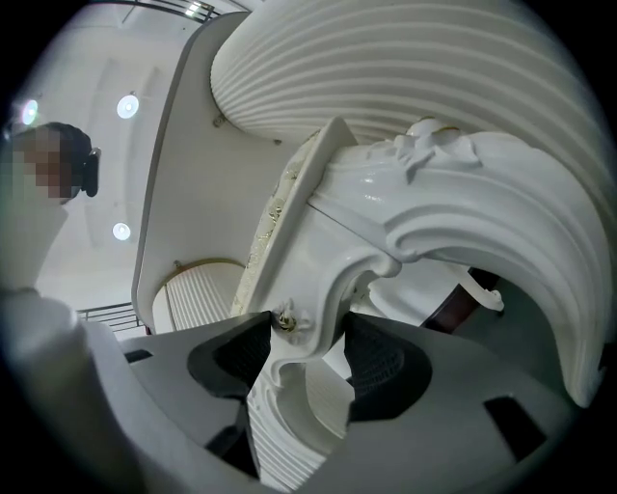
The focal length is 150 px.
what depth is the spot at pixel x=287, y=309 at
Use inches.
Approximately 3.7 inches.

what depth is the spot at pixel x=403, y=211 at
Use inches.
Approximately 2.0 inches.

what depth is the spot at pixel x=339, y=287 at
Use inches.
Approximately 2.9 inches.

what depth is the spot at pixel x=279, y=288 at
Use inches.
Approximately 3.9 inches.

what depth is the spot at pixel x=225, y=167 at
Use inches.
Approximately 12.9 inches.

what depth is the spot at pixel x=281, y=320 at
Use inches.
Approximately 3.7 inches.

